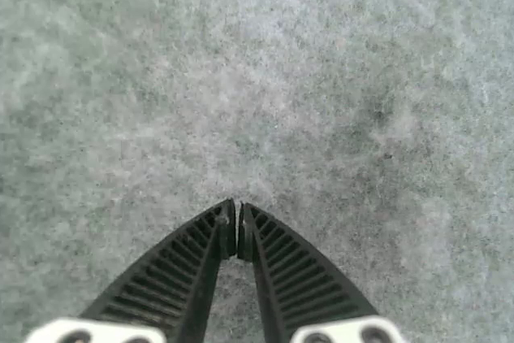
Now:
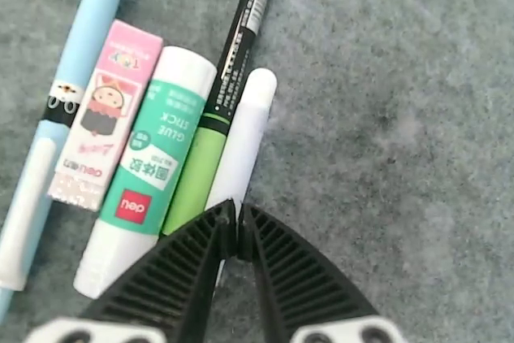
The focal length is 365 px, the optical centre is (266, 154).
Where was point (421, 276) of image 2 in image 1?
[419, 272]
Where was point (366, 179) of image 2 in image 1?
[363, 175]
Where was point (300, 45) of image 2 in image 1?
[294, 40]
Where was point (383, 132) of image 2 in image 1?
[379, 128]
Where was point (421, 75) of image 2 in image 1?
[416, 70]
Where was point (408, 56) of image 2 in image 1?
[403, 51]
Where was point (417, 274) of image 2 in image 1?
[415, 269]
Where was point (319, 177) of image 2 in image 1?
[317, 174]
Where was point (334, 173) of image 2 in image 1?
[331, 169]
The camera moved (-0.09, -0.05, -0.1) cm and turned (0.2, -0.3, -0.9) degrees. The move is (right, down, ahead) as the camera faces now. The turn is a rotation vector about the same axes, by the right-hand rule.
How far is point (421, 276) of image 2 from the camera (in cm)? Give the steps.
In image 1: (419, 272)
Lens distortion: small
Without the rotation = (419, 272) rotated by (-0.2, 0.3, 0.9) degrees = (420, 276)
Parallax in x = 420 - 421 = -1 px, too small to triangulate
Estimated depth ~ 15.8 cm
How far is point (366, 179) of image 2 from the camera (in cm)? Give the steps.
In image 1: (363, 175)
Lens distortion: small
Without the rotation = (363, 175) rotated by (-0.2, 0.3, 0.9) degrees = (365, 178)
Parallax in x = 365 - 366 = -1 px, too small to triangulate
Estimated depth ~ 15.4 cm
